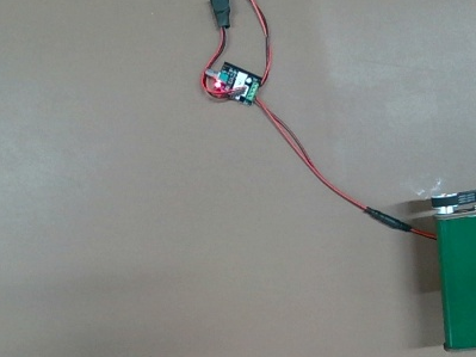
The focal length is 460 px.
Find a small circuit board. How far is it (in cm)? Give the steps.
Location: (234, 77)
Edges: (219, 75), (256, 92)
Span in pixels = sqrt((256 - 219)**2 + (92 - 75)**2) = 41 px
Physical span ~ 4.7 cm
Distance = focal length * physical span / span in pixels = 460 * 4.7 / 41 = 52.7 cm
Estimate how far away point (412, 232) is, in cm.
57.0
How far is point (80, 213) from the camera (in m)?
0.585
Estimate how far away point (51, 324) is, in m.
0.611
